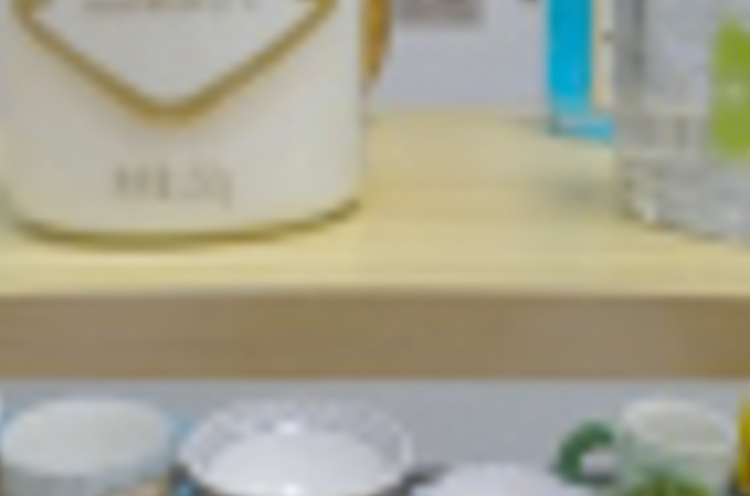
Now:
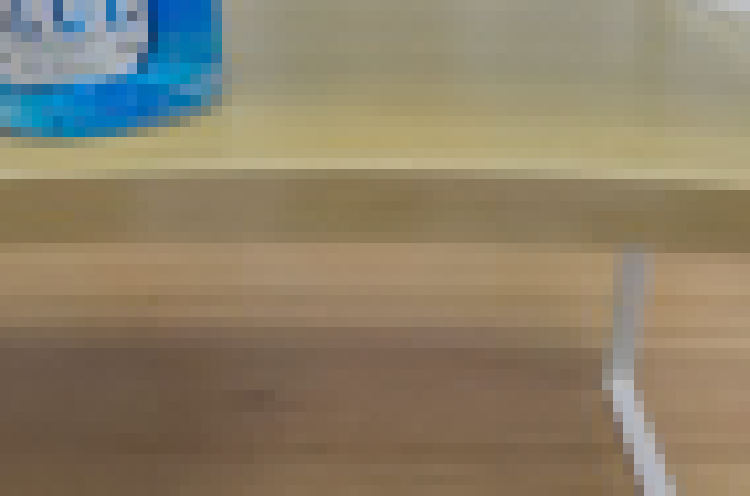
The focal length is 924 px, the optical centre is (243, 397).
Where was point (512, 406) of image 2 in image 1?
out of view
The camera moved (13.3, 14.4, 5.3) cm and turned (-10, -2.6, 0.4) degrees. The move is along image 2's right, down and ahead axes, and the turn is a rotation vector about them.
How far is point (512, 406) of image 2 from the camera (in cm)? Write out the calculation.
Same point in image 1: out of view, so can't triangulate
Estimated depth: about 34.6 cm
